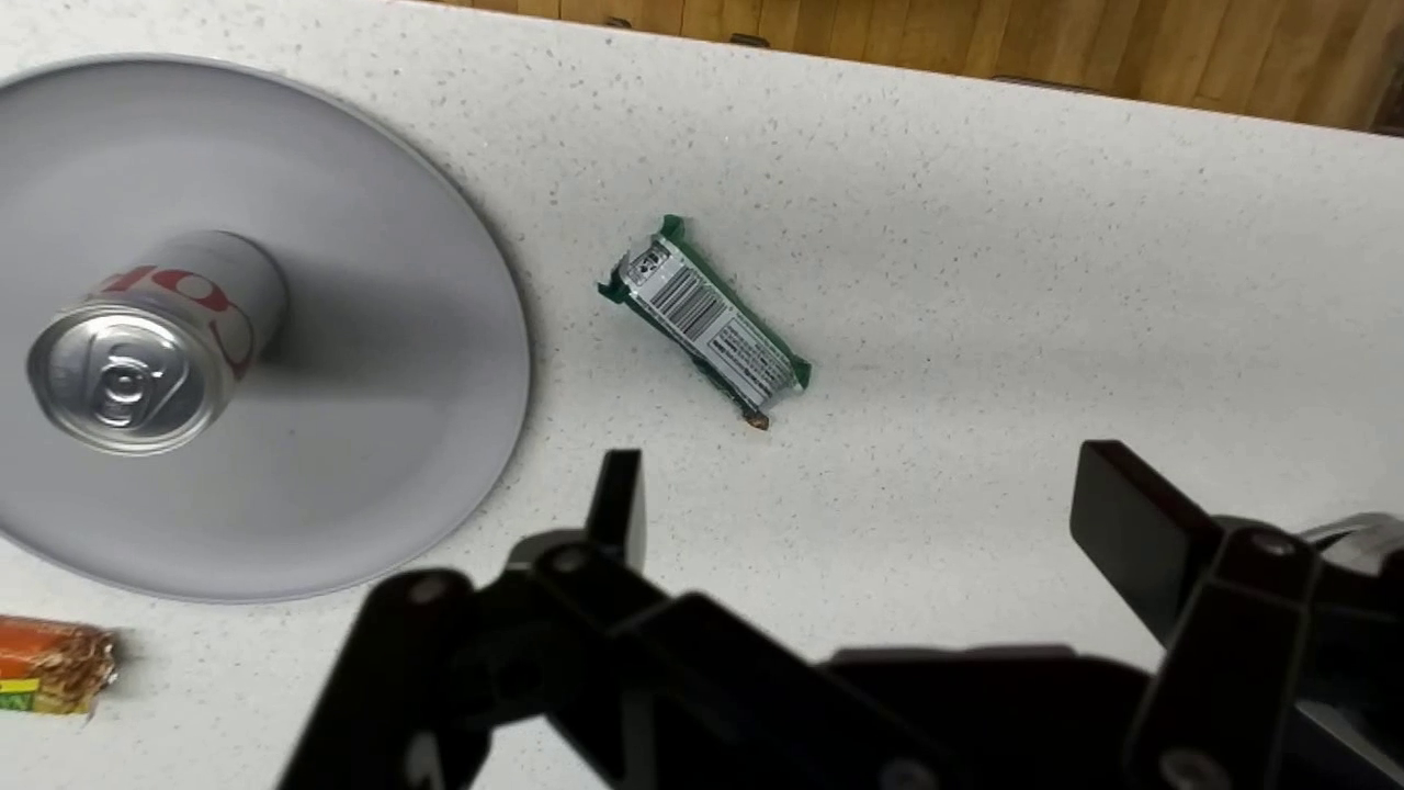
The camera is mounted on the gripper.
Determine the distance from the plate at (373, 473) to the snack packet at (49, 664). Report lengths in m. Approx. 0.178 m.
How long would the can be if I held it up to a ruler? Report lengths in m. Approx. 0.110 m.
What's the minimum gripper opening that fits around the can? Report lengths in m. Approx. 0.059 m.
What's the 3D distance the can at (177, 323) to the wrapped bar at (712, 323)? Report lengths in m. Approx. 0.222 m.
